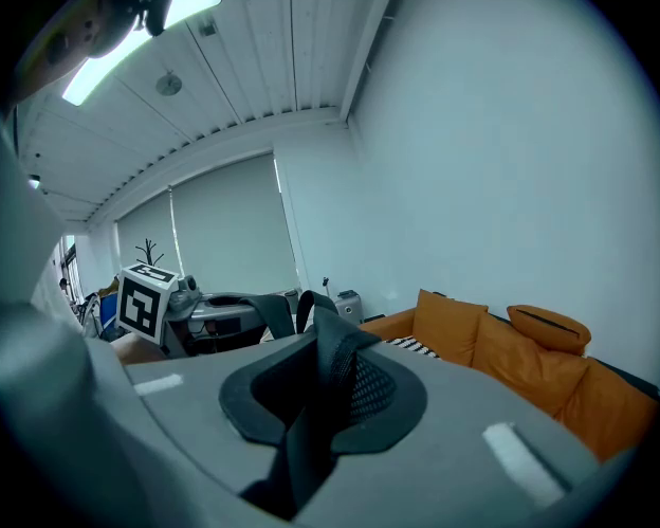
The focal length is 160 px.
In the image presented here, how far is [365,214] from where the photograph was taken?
6.195 feet

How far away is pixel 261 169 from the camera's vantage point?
1866mm

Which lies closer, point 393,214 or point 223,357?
point 223,357

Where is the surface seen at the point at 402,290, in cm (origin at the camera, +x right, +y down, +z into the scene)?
(77.7, 28.6, 161.9)

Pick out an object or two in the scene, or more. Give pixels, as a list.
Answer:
- ceiling strip lamp (135, 41)

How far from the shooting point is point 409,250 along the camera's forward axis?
136.4 centimetres

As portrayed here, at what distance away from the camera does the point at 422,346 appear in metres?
0.95

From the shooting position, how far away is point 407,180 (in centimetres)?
114.0

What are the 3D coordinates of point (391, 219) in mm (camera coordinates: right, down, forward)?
(633, -454, 1540)

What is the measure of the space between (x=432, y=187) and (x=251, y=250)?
6.754ft

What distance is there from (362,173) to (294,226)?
1.08m

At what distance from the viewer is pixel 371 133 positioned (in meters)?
1.40

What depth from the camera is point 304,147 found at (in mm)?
1739

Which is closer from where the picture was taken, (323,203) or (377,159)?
(377,159)

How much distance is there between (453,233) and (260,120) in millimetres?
2440

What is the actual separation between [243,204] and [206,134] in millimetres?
1148

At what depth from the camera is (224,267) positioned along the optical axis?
1.97m

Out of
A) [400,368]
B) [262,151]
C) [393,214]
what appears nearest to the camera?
[400,368]
